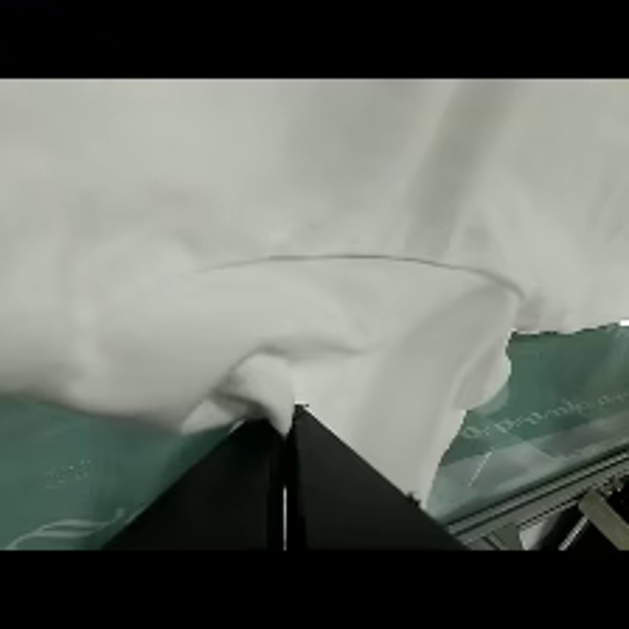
Along the camera's viewing axis, point x=579, y=450 is 0.482 meters out.
The distance from the camera to point x=605, y=386 is 0.436 meters.
The photo places point x=461, y=473 at a depth of 0.353 meters.
